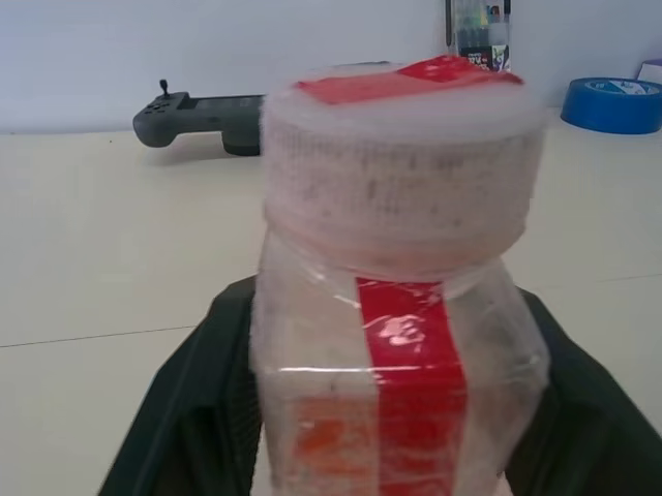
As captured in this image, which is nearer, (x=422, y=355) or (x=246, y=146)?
(x=422, y=355)

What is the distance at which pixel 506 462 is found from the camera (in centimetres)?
6.8

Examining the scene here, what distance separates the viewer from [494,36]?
49.8cm

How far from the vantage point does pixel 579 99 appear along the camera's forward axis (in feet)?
1.74

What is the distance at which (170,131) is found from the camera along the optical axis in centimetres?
41.2

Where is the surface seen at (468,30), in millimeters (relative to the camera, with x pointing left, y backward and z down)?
(-167, -496, -269)

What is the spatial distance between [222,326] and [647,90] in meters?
0.66

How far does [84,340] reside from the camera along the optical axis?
0.759ft

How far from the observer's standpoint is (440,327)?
61 mm

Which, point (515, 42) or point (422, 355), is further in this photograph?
point (515, 42)

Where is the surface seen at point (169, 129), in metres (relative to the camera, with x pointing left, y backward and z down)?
(0.165, -0.411, -0.121)

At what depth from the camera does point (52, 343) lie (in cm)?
23.0

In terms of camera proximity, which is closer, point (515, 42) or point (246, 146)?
point (246, 146)

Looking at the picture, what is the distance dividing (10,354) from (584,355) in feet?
0.90

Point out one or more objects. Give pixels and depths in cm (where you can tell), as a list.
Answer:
- whitish-pink cap (403,155)
- bottle (398,310): 6.2 cm

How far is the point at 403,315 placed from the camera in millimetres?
61
